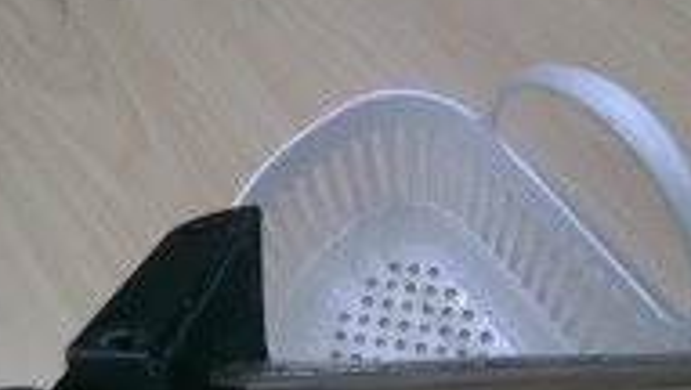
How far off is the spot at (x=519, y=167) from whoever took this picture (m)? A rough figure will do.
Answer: About 0.24 m
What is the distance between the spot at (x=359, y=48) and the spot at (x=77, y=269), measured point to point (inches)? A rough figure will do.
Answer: About 7 in
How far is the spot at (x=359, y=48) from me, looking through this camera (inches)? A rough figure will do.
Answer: About 16 in
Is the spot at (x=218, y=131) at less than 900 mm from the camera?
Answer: Yep
